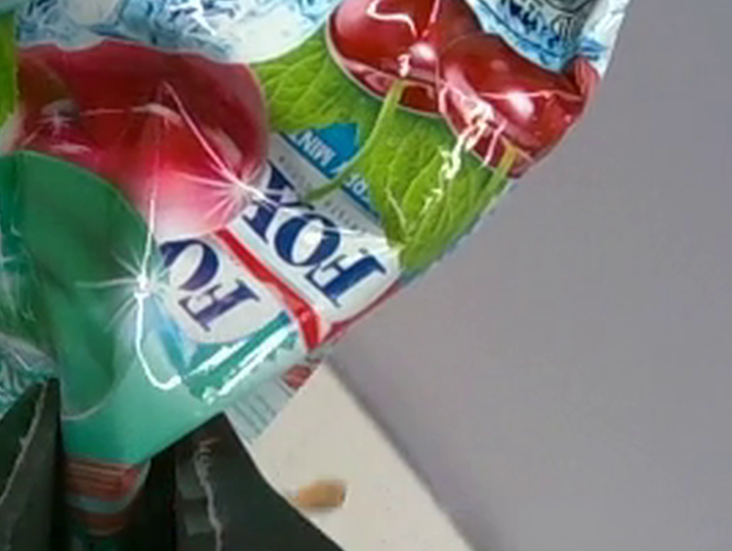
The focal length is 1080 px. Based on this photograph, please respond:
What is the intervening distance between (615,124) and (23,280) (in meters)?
0.434

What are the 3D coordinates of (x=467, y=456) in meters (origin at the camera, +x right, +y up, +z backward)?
(0.059, -0.110, -0.671)

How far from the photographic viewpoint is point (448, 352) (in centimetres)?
64.7

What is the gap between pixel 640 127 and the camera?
20.58 inches

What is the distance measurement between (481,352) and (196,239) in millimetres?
519

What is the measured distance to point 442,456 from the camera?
683 mm

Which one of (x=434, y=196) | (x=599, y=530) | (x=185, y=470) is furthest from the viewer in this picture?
(x=599, y=530)

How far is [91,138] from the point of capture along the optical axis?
127mm

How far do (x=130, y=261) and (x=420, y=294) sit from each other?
1.725 feet

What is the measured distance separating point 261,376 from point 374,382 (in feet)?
1.887

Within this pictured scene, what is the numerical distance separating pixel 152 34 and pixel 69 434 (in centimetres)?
4.8

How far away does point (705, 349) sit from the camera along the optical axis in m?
0.549

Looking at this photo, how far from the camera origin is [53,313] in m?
0.124

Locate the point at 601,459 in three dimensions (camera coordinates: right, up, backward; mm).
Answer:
(125, -100, -612)

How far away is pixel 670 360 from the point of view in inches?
22.16

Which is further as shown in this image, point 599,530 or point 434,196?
point 599,530

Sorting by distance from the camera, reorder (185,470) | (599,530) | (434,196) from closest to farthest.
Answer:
1. (185,470)
2. (434,196)
3. (599,530)

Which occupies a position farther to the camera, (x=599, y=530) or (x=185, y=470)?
(x=599, y=530)

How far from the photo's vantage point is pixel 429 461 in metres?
0.692

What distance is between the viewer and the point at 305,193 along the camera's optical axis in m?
0.129

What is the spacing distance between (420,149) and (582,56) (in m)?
0.029

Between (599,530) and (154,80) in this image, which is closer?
(154,80)

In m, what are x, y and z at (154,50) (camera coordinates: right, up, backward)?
(-0.025, 0.027, -0.127)
